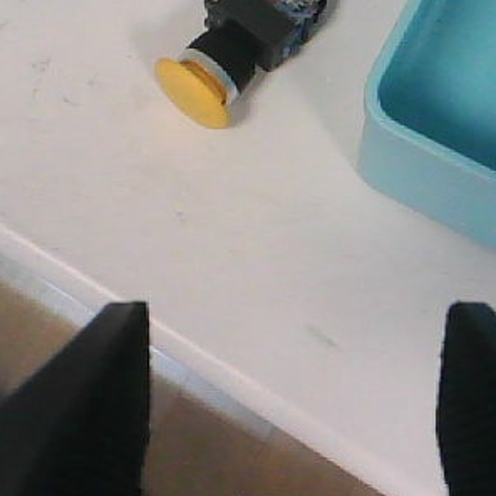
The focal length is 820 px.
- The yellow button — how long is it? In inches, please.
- 1.5 in
